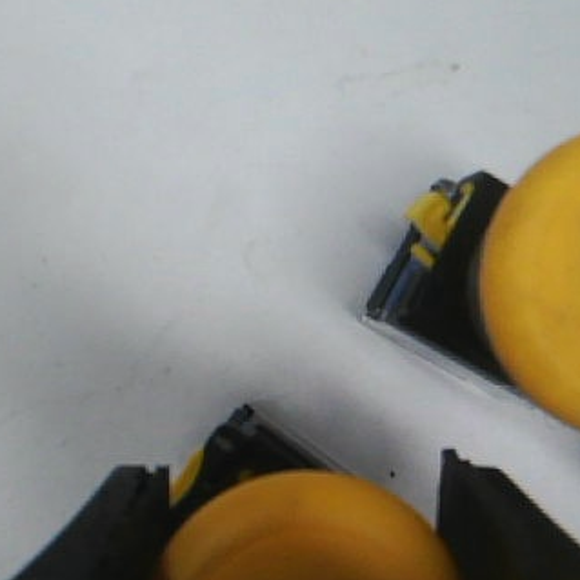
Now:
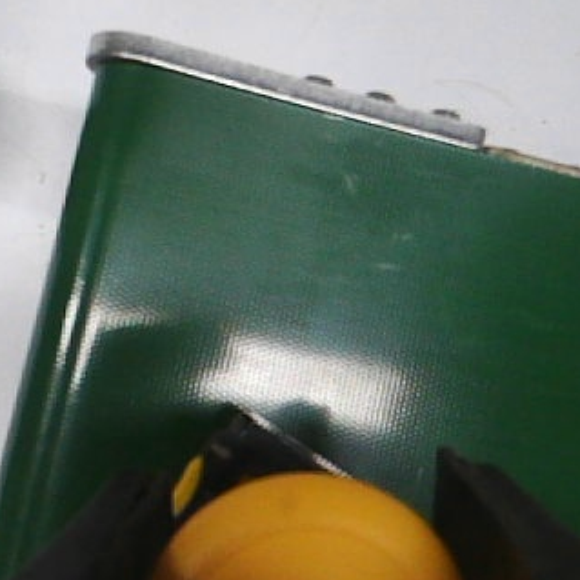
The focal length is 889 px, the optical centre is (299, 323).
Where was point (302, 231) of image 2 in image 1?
out of view
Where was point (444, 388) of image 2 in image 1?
out of view
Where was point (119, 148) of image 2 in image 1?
out of view
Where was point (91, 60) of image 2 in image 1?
out of view
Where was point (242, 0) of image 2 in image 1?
out of view
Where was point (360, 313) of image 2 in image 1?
out of view
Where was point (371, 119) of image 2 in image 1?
out of view
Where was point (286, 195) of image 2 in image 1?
out of view
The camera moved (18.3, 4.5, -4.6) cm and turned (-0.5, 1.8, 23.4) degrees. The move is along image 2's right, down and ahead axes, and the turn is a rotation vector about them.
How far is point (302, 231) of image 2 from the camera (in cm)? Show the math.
In image 1: out of view, so can't triangulate
Estimated depth ≈ 17.8 cm
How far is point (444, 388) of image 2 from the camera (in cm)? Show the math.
In image 1: out of view, so can't triangulate
Estimated depth ≈ 18.2 cm
